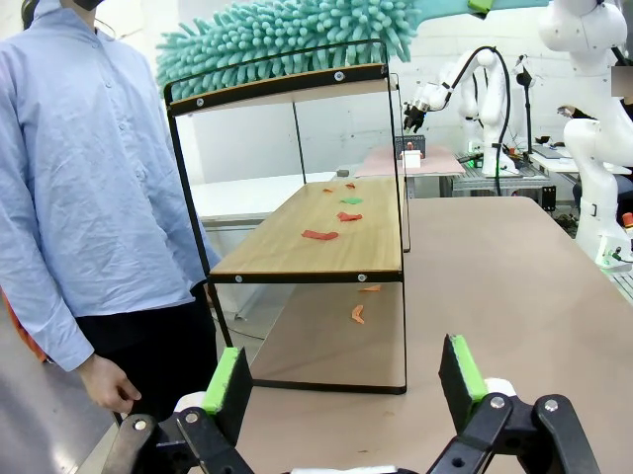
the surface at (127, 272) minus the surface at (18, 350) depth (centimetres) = -143.0
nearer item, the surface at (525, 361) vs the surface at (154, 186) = surface at (525, 361)
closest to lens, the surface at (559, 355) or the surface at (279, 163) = surface at (559, 355)
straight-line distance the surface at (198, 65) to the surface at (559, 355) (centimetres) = 54.4
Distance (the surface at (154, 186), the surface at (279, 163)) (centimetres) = 237.8
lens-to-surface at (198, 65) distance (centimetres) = 31.3
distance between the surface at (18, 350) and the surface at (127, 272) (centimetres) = 256.6
